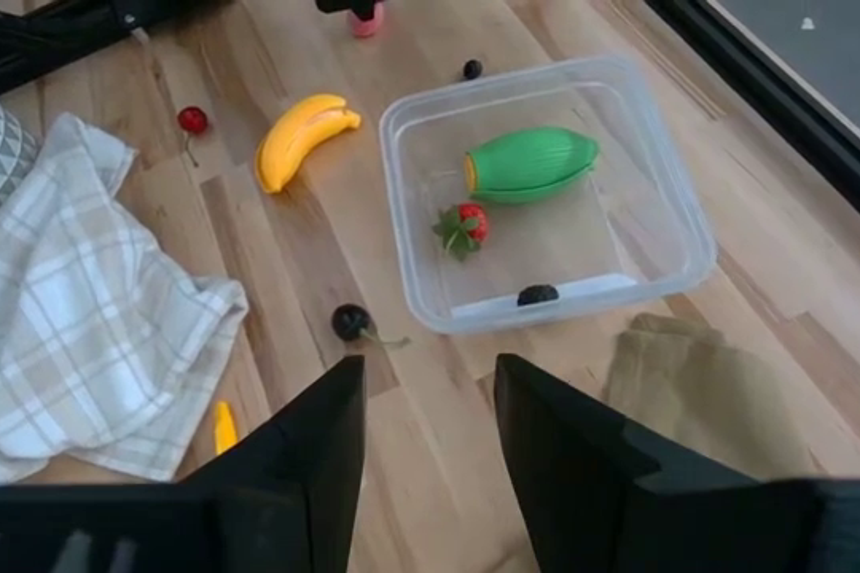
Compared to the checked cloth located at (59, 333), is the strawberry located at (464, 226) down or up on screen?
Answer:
up
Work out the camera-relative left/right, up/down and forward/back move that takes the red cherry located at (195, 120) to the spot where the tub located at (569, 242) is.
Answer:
right: 29.2 centimetres, down: 11.3 centimetres, back: 8.3 centimetres
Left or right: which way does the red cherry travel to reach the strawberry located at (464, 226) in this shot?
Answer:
right
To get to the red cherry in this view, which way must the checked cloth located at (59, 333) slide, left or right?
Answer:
right
